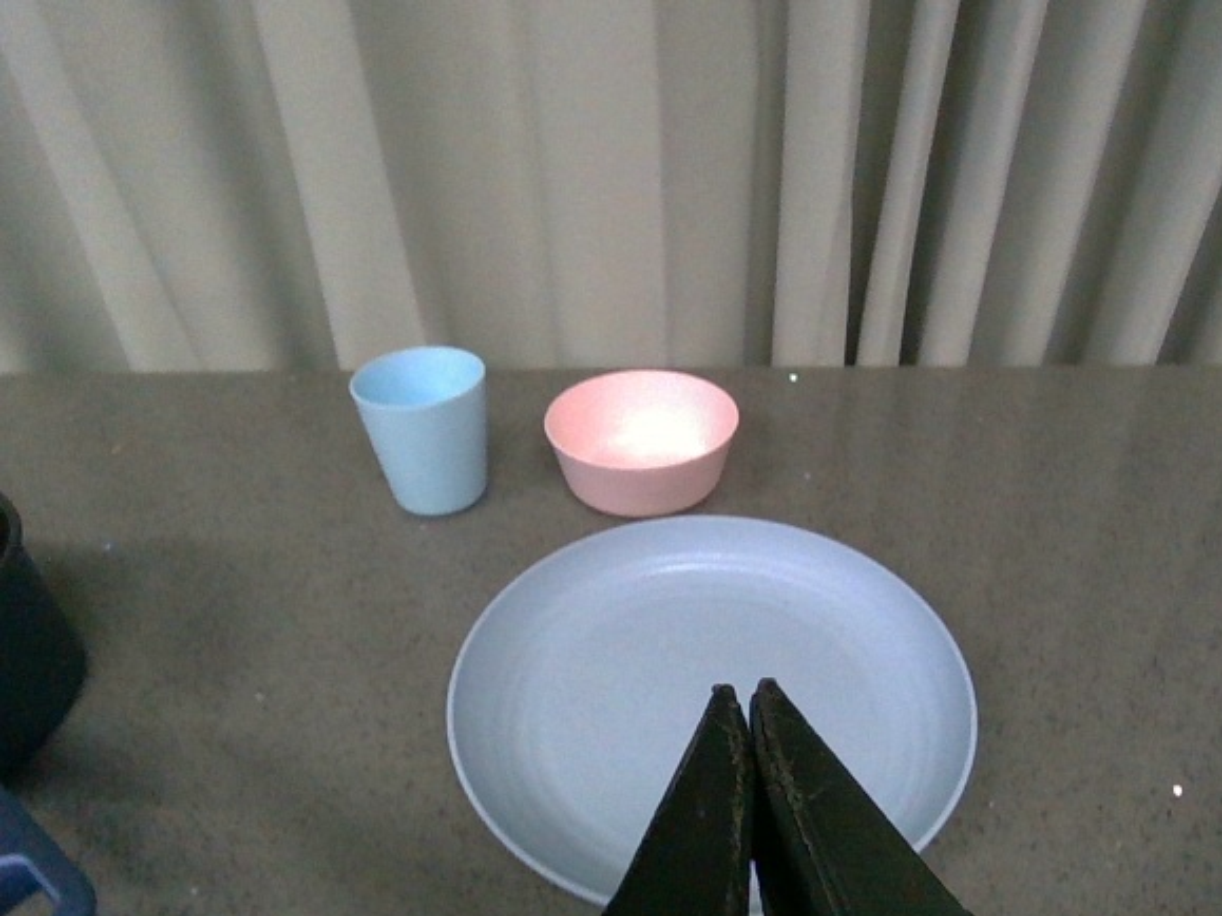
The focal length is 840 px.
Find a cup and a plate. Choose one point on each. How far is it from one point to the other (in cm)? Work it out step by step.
Cup: pixel (437, 433), depth ~ 46.4 cm
Plate: pixel (583, 676), depth ~ 38.5 cm
Offset across the image ~ 14.9 cm
Depth offset = 46.4 - 38.5 = 7.9 cm
Total distance = sqrt(offset across the image**2 + depth offset**2) = sqrt(14.9**2 + 7.9**2) = 16.9 cm
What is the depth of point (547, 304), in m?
0.656
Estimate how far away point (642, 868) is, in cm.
6.9
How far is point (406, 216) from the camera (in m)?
0.590
